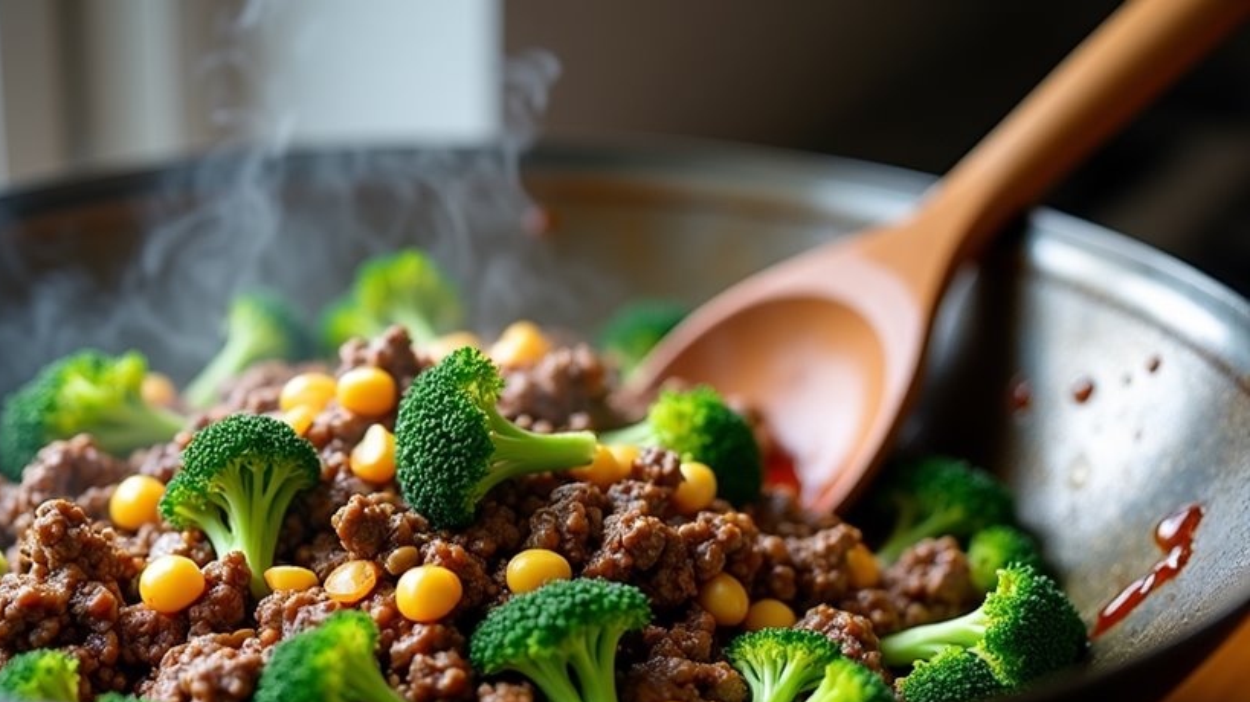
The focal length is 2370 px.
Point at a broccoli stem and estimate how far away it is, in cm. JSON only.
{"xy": [934, 638], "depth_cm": 51.6}
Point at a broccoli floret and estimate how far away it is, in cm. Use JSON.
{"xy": [342, 701], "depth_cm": 43.3}
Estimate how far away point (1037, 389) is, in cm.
60.7
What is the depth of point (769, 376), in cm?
63.7
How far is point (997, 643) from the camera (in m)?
0.50
